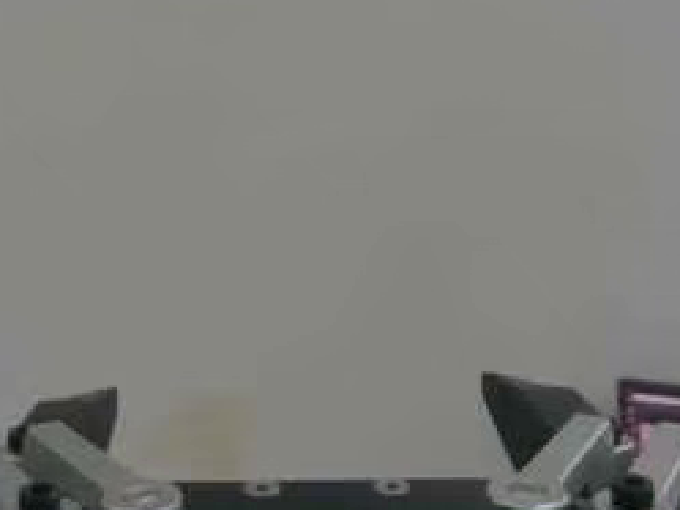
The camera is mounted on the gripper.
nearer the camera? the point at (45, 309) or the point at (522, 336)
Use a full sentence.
Between the point at (45, 309) and the point at (522, 336), the one closer to the camera is the point at (45, 309).

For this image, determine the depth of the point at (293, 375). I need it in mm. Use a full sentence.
From the viewpoint of this photo, the point at (293, 375) is 760mm away.

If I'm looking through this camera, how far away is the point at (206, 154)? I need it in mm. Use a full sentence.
Seen from the camera, the point at (206, 154) lies at a depth of 737mm.

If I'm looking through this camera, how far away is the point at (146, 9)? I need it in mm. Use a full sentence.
The point at (146, 9) appears at a camera distance of 720mm.

